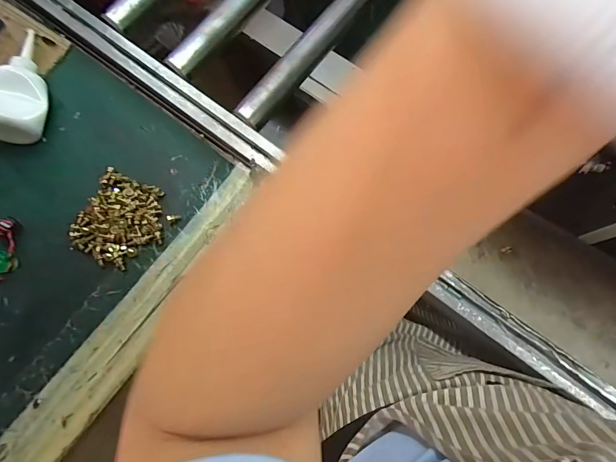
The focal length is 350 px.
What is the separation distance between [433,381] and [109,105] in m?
0.592

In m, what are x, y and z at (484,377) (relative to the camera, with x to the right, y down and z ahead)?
(0.180, 0.148, 0.333)

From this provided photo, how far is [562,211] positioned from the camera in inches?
15.37

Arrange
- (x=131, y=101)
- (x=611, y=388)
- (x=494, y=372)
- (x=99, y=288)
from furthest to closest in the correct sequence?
(x=131, y=101) > (x=99, y=288) > (x=611, y=388) > (x=494, y=372)

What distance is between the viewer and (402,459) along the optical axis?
26.2cm

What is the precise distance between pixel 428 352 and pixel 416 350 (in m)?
0.022

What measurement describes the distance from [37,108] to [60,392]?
385mm

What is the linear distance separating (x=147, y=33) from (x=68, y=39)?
1.434ft

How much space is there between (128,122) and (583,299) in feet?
2.213

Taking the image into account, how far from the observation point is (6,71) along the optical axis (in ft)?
1.732

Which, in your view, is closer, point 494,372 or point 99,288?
point 494,372

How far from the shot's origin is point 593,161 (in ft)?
1.095

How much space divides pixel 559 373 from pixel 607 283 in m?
0.129

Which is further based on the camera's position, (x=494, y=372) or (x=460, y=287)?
(x=460, y=287)

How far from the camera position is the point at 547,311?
0.399 metres

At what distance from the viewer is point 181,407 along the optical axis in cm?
13.0

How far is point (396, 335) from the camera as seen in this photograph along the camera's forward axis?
46.6cm

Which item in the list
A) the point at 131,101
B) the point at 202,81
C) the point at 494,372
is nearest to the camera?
the point at 494,372

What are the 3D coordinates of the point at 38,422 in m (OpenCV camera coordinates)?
(-0.315, 0.228, 0.454)

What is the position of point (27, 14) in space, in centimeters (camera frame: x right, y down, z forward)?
(-44.4, -34.9, 61.7)

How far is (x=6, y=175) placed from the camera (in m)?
0.558

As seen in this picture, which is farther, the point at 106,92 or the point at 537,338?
the point at 106,92

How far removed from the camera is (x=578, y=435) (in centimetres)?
21.9
